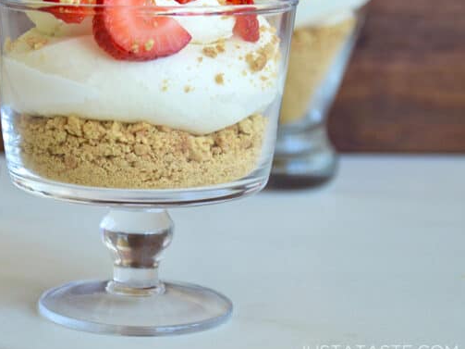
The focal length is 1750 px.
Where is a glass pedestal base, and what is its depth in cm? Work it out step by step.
Pixel: (134, 308)
Edges: (38, 305), (232, 310)
Span in pixels = √((232 − 38)² + (310 − 305)²) = 194 px
Physical span ≈ 6.3 cm
Distance = focal length × physical span / span in pixels = 1750 × 6.3 / 194 = 56.8 cm
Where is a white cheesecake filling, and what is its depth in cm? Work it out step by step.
Pixel: (143, 85)
Edges: (2, 71), (276, 77)
Span in pixels = √((276 − 2)² + (77 − 71)²) = 274 px
Physical span ≈ 8.4 cm
Distance = focal length × physical span / span in pixels = 1750 × 8.4 / 274 = 53.6 cm
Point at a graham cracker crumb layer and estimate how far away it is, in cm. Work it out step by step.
Pixel: (138, 153)
Edges: (21, 149), (260, 156)
Span in pixels = √((260 − 21)² + (156 − 149)²) = 239 px
Physical span ≈ 7.4 cm
Distance = focal length × physical span / span in pixels = 1750 × 7.4 / 239 = 54.2 cm
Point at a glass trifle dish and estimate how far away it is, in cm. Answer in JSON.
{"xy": [138, 95], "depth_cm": 53.1}
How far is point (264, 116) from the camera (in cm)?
56.2
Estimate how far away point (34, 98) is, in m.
0.55
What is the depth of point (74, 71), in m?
0.54
